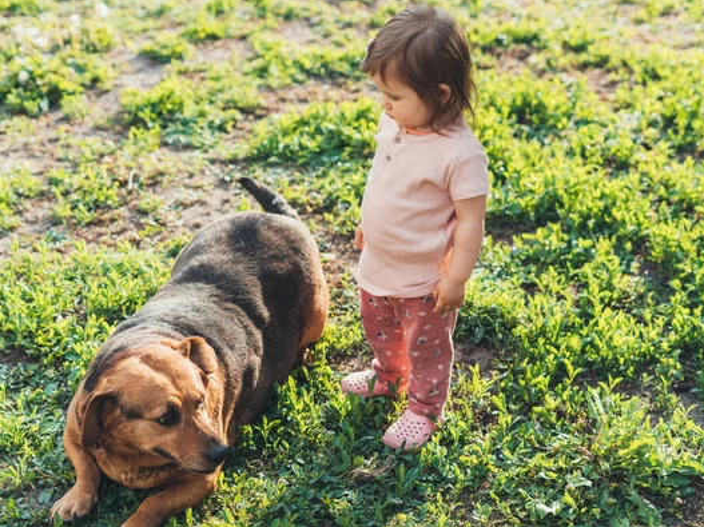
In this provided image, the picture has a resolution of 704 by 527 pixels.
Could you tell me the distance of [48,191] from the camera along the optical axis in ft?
21.6

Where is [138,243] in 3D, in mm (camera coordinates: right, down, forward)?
(-1563, -146, 6074)

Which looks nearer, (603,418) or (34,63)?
(603,418)

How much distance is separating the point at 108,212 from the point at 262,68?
8.58 ft

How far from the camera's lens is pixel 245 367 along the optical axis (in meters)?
4.37

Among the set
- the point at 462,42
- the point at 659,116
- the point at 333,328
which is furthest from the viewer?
the point at 659,116

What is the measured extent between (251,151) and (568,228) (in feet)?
8.72

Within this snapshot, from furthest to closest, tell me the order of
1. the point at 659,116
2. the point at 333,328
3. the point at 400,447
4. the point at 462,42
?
1. the point at 659,116
2. the point at 333,328
3. the point at 400,447
4. the point at 462,42

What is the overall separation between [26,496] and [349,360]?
6.40 ft

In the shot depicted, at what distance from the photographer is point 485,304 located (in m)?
5.25

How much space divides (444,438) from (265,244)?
1.46m

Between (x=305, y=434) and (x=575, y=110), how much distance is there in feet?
13.8

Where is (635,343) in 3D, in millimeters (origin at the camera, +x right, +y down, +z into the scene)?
(1657, 469, 4915)

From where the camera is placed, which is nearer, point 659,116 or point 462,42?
point 462,42

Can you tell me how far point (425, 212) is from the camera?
3.82 meters

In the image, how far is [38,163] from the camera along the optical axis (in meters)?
6.90

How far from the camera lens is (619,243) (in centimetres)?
587

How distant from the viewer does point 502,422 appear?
4481 millimetres

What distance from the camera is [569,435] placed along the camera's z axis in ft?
14.4

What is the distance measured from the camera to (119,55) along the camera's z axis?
8495 mm

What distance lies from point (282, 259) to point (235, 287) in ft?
1.14

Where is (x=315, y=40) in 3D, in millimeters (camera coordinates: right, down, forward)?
(-382, -2362, 8829)
